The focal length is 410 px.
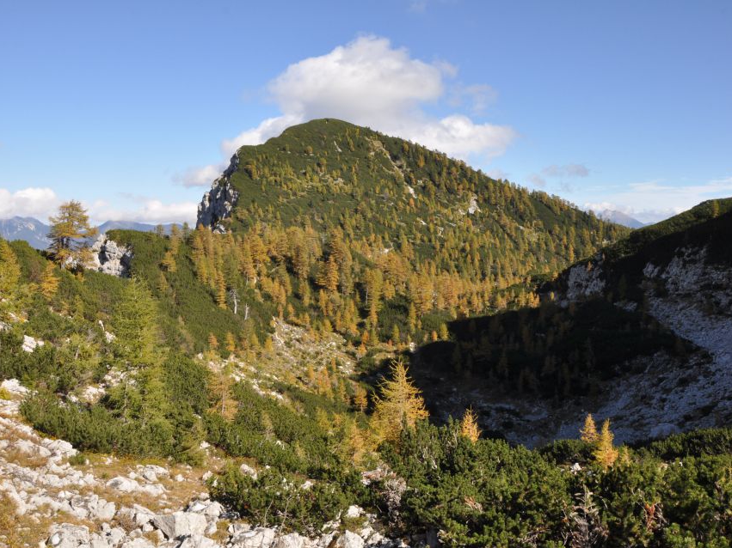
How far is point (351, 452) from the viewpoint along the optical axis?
32.0 meters

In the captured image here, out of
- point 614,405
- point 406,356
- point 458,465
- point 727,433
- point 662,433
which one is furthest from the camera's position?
point 406,356

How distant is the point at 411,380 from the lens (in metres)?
59.1

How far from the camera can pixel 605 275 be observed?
237ft

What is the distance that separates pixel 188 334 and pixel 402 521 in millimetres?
45021

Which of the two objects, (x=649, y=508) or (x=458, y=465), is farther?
(x=458, y=465)

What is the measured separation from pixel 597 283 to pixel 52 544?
80.1 m

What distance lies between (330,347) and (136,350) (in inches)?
1835

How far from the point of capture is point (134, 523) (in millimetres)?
12248

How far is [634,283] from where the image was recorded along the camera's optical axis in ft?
212

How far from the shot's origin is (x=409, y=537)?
12460 mm

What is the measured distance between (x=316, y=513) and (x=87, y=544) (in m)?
5.89

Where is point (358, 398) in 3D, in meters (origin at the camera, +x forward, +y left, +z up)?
(53.57, 0.95, -16.18)

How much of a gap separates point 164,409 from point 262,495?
12878 millimetres

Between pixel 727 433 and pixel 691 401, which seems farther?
pixel 691 401

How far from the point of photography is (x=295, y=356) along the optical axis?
62617 millimetres

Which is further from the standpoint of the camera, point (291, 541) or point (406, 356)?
point (406, 356)

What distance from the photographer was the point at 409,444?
61.0ft

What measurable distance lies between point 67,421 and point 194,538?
9252 millimetres

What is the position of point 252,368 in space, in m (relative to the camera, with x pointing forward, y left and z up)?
(53.23, 14.44, -12.07)

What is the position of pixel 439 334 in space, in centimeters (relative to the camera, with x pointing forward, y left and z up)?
(7532, -1369, -1121)

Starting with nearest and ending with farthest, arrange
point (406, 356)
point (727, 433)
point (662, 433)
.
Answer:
point (727, 433)
point (662, 433)
point (406, 356)

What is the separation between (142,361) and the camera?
22631 millimetres
